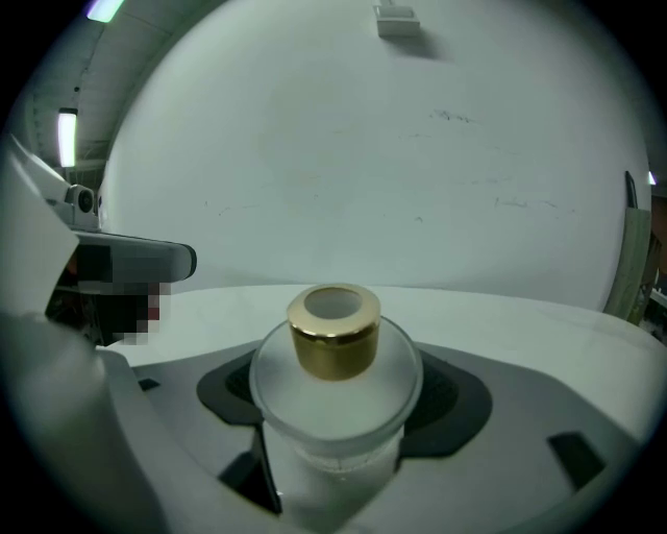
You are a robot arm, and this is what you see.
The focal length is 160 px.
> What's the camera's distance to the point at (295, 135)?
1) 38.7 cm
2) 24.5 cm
2
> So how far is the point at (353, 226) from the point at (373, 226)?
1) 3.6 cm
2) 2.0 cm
1
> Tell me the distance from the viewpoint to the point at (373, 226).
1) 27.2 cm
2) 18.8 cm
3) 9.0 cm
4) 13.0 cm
1
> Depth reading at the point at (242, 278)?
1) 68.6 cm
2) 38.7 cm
2
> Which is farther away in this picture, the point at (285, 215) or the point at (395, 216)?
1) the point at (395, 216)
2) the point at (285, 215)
2
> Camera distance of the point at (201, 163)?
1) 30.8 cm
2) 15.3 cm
1
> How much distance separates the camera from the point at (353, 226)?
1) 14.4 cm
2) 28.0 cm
2
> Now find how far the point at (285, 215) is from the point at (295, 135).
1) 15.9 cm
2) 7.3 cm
1
